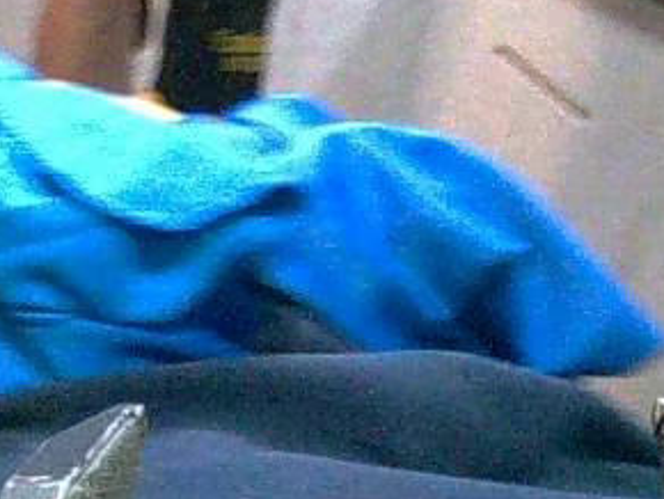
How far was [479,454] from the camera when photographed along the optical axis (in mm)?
223

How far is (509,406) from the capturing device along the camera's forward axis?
0.230 meters

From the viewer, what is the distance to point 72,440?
9.3 cm

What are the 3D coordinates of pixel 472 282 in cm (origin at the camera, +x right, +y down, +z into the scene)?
(4.3, 1.1, 29.2)

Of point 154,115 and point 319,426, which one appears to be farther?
point 154,115

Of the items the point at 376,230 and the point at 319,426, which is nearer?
the point at 319,426

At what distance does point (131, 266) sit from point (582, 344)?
18.1 cm

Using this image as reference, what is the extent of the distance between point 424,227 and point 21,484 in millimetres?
217

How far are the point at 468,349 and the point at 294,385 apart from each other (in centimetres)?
10.3

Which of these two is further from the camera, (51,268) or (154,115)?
(154,115)

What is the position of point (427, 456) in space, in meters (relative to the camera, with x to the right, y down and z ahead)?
(0.022, 0.049, 0.219)

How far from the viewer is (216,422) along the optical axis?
21.9 centimetres

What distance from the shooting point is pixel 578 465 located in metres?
0.233

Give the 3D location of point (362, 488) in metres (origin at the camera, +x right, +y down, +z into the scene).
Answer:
(0.006, 0.050, 0.193)

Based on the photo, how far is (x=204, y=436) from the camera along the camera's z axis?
0.214 meters

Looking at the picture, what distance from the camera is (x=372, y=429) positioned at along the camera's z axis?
220mm

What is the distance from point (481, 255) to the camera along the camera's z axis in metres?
0.290

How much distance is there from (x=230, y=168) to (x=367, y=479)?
0.301 feet

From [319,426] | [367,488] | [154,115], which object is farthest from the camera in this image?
[154,115]

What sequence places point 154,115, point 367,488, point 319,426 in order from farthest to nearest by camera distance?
point 154,115, point 319,426, point 367,488

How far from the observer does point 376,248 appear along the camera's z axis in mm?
282
